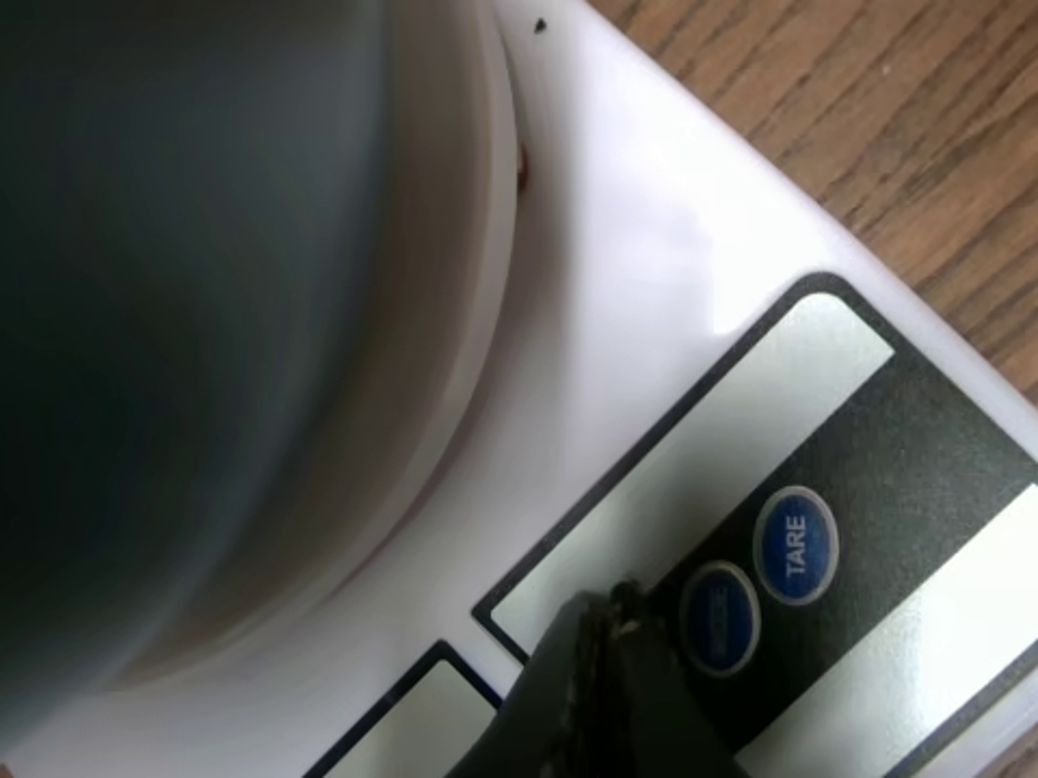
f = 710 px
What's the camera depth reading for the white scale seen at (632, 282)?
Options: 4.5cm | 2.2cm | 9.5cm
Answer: 9.5cm
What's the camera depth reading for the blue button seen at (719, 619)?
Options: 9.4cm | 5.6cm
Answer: 9.4cm
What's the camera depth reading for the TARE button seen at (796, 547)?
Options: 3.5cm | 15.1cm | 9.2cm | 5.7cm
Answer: 9.2cm
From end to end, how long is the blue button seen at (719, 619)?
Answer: 1.5cm
